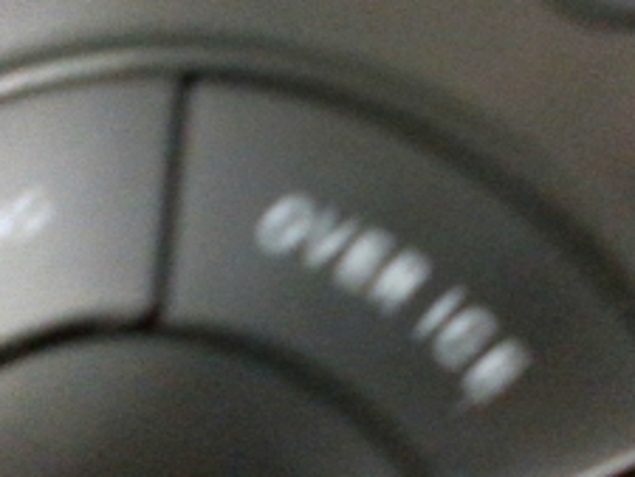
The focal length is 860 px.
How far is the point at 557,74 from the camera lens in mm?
44

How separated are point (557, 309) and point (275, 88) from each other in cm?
1.9

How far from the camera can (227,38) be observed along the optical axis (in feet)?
0.156

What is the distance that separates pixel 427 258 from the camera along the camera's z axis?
1.73 inches

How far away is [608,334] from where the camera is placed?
4.2 cm

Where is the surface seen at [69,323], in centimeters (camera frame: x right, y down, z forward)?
(-1.3, 0.5, 4.8)

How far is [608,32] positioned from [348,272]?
0.018 m

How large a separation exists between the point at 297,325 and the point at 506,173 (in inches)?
0.53

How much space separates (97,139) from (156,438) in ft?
0.054

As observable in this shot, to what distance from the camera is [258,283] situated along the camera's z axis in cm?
4.6

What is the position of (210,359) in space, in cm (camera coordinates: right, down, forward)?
(-0.6, 0.6, 4.6)

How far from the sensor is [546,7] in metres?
0.044

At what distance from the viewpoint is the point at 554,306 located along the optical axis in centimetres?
4.3

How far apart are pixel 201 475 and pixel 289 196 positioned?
0.016 metres

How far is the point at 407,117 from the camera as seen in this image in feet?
0.147

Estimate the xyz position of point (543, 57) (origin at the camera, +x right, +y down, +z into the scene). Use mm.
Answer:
(12, -9, 44)

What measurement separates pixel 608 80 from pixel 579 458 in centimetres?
1.9

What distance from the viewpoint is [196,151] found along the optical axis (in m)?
0.047
